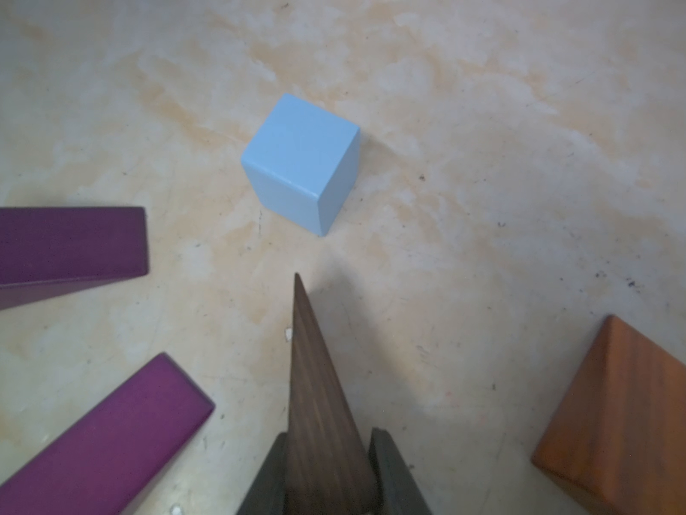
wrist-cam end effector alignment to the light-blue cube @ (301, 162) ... Left 0.5 inches, up 3.0 inches
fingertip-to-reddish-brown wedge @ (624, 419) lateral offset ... Right 3.3 inches
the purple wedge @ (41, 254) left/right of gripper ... Left
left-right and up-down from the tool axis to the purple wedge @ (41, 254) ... Left 4.0 inches, up 1.9 inches
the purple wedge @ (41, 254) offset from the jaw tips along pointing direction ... 1.1 inches
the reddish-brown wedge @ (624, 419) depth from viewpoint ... 3.3 inches
